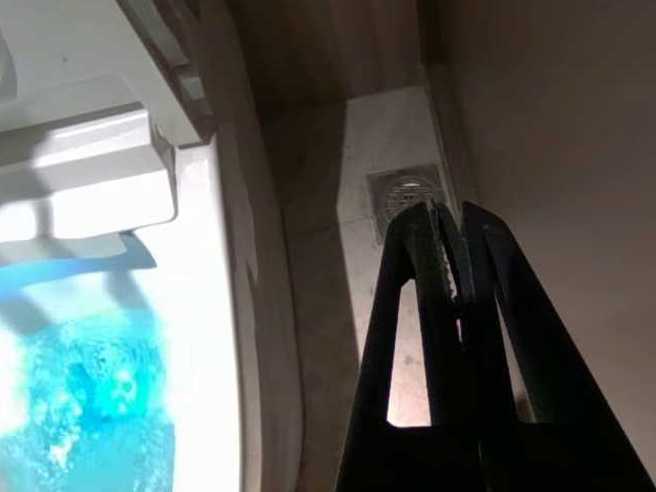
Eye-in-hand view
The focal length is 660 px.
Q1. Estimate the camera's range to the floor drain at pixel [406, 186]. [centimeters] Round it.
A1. ~93 cm

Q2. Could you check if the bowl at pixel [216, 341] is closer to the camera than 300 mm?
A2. No

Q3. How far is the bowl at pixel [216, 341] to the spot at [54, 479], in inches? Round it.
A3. ~12 in

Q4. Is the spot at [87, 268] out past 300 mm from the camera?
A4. Yes

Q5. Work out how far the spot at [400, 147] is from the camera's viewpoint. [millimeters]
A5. ~956 mm

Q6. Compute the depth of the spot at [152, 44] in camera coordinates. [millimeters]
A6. ~420 mm

